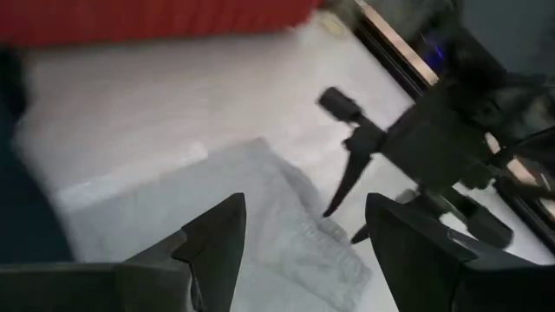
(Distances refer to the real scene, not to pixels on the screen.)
A straight line from pixel column 298, row 293 to pixel column 244, row 59 would be 31.6 cm long.
When pixel column 244, row 59 and pixel column 215, row 113 are compared by camera distance, the farther is pixel column 244, row 59.
The vector from pixel column 88, row 23 to pixel column 415, row 65 has a length of 58.8 cm.
As far as I can tell, pixel column 88, row 23 is 27.3 cm from the camera.
As far as I can tell, pixel column 130, row 117 is 28.6 cm from the camera.
The range from the camera to pixel column 11, row 87 is 24.9 cm.
